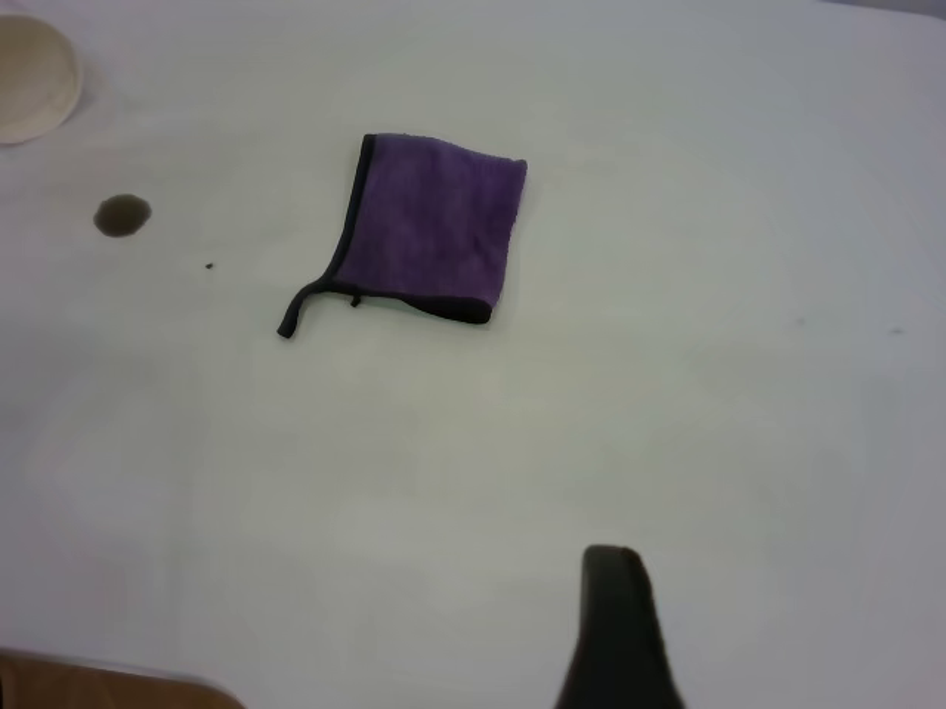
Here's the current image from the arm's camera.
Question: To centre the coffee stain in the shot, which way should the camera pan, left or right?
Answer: left

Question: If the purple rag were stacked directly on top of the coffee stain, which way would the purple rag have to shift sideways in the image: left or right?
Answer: left

